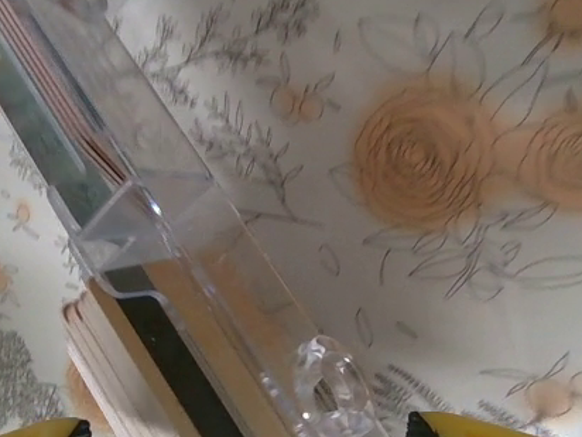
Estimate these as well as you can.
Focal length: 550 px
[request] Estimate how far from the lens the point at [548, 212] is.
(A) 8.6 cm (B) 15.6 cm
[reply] B
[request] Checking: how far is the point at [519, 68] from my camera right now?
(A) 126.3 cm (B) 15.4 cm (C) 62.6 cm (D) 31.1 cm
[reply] B
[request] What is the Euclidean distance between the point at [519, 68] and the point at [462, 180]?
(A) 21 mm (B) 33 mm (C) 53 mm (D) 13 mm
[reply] B
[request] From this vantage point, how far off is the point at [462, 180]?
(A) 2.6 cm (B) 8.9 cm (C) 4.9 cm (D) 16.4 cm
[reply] D
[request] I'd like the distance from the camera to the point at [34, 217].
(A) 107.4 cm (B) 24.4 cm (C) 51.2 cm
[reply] B
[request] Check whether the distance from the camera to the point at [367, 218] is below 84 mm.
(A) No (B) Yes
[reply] A
